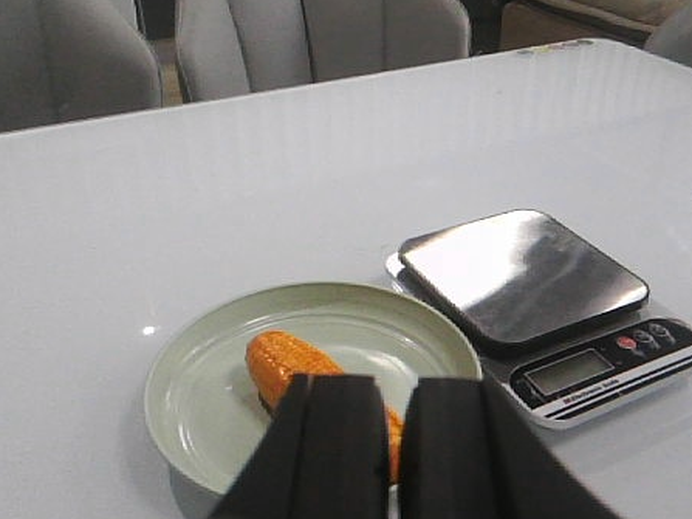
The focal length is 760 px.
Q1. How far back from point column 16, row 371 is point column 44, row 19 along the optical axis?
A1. 55.8 cm

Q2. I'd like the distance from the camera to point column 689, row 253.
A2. 62.1 cm

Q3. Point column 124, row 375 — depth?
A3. 50.2 cm

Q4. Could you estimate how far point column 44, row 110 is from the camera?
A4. 110.8 cm

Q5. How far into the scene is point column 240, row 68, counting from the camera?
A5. 120.7 cm

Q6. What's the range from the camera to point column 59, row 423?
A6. 46.8 cm

